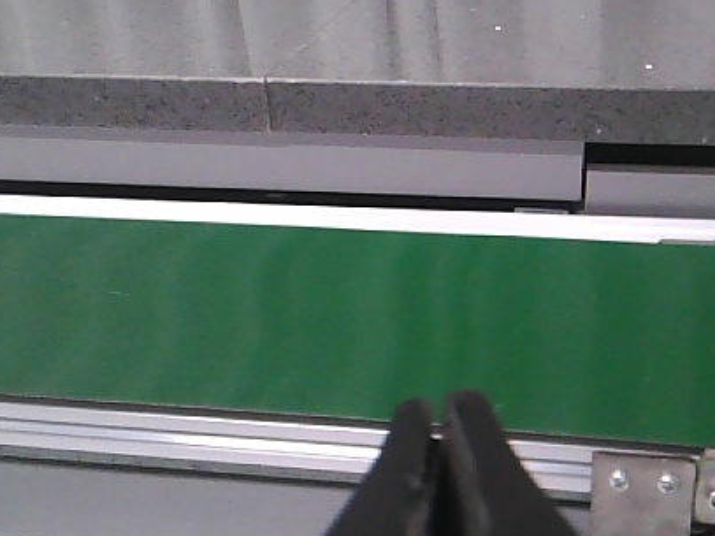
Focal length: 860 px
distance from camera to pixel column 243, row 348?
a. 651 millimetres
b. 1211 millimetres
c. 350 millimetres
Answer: c.
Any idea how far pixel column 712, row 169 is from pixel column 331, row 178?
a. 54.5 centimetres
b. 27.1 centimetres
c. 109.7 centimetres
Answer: b.
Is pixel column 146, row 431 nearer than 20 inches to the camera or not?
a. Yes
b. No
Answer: a.
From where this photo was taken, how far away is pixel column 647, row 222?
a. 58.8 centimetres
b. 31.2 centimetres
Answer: a.
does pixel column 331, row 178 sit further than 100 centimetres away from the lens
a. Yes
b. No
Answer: b.
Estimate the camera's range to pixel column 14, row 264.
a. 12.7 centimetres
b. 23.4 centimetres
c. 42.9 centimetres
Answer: c.
